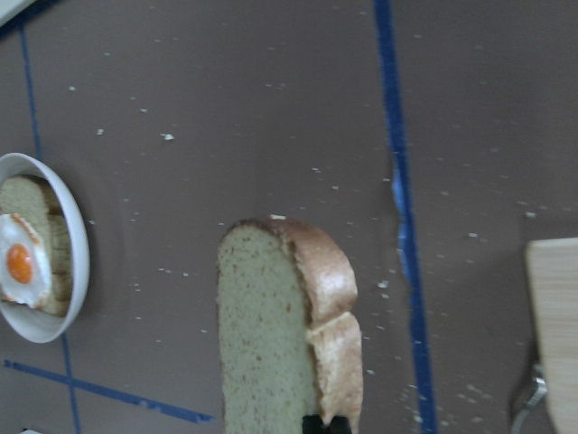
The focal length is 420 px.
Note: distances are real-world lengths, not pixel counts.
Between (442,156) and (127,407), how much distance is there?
37.4 cm

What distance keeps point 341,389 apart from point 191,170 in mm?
237

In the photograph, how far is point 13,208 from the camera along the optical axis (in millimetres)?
436

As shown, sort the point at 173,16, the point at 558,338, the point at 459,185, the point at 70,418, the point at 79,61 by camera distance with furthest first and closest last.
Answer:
the point at 70,418 > the point at 79,61 > the point at 173,16 > the point at 459,185 > the point at 558,338

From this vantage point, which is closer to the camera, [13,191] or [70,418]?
[13,191]

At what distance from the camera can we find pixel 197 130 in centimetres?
32.6

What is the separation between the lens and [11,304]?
46.7 cm

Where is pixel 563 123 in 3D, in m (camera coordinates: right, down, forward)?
(0.131, -0.044, 0.199)

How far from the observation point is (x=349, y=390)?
0.454ft

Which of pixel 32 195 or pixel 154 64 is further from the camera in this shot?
pixel 32 195

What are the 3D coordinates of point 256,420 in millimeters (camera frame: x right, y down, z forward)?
(-14, 85, 173)

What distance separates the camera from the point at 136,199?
1.222 feet

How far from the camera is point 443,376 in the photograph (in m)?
0.242

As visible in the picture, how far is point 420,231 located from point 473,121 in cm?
6.6

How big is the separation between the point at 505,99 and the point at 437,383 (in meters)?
0.162

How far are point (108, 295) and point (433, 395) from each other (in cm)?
31.0

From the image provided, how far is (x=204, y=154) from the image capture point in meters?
0.324

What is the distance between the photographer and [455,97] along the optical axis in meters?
0.224

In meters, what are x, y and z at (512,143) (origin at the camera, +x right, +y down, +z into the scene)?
(0.113, -0.037, 0.211)

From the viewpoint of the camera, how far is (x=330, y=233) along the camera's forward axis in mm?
272

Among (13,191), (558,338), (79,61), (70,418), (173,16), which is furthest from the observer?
(70,418)

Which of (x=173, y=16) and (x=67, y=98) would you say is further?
(x=67, y=98)

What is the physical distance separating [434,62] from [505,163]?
0.066 m
